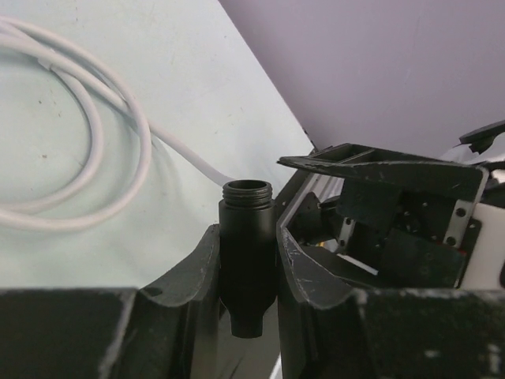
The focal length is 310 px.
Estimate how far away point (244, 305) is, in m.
0.131
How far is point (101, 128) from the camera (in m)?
0.379
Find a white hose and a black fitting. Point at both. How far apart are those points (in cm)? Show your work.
White hose: pixel (77, 69), depth: about 37.9 cm
Black fitting: pixel (248, 283), depth: about 12.9 cm
Gap in the image plane: about 28.9 cm
Depth gap = 37.9 - 12.9 = 25.0 cm
Distance = sqrt(gap in the image plane^2 + depth gap^2) = sqrt(28.9^2 + 25.0^2) = 38.2 cm
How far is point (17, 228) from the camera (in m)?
0.290
